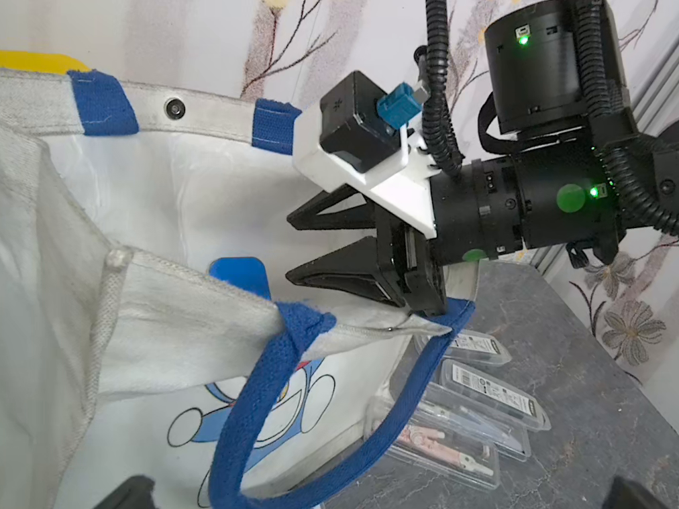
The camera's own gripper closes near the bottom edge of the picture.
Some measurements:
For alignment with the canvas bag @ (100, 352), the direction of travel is left.
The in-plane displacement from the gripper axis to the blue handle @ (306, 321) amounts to 3 centimetres to the left and 2 centimetres down.
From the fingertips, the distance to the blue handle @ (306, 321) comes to 9 centimetres.
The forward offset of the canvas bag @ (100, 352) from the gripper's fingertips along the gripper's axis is 6 centimetres.
